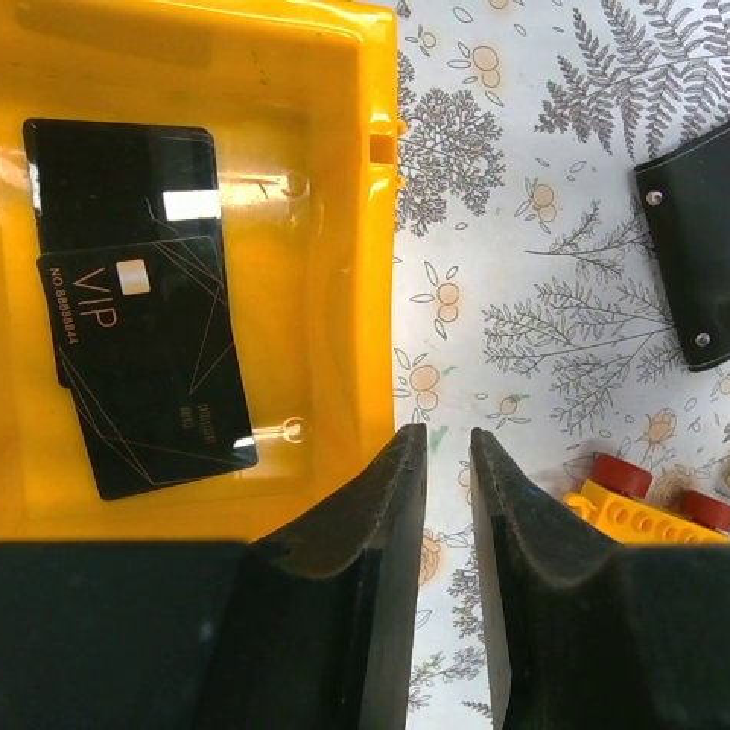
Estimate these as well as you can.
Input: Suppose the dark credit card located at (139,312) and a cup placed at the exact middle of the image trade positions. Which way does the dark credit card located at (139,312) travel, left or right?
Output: right
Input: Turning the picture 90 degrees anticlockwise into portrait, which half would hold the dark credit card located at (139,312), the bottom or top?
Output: bottom
